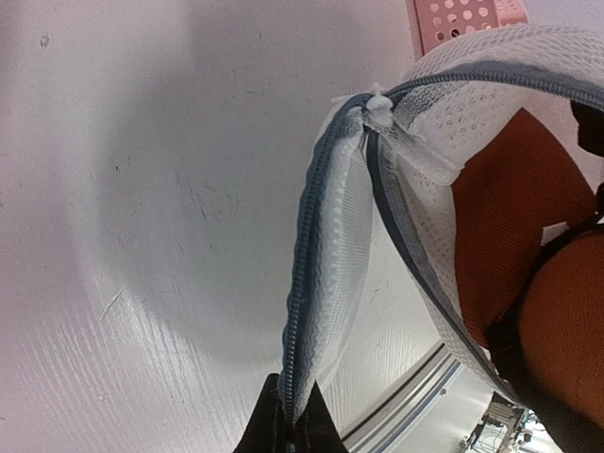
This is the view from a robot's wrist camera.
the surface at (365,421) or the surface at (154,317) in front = surface at (154,317)
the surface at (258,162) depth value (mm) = 165
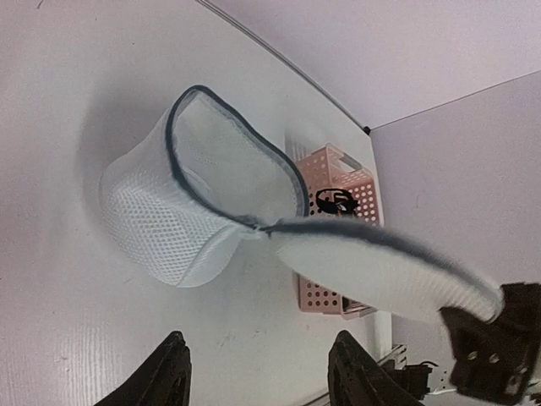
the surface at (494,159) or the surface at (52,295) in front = surface at (52,295)
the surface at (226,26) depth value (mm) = 490
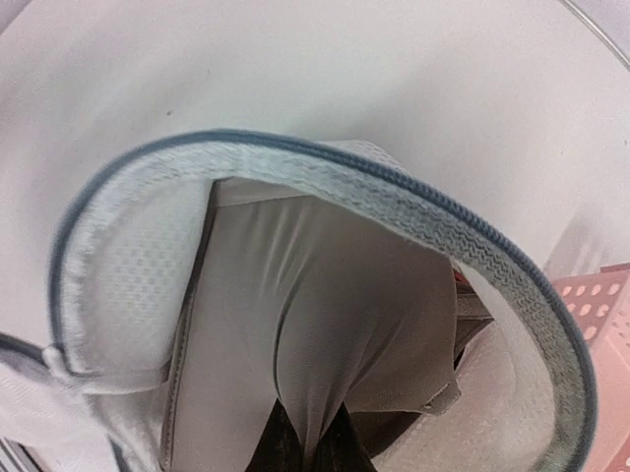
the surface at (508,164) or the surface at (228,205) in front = surface at (228,205)
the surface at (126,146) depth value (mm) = 223
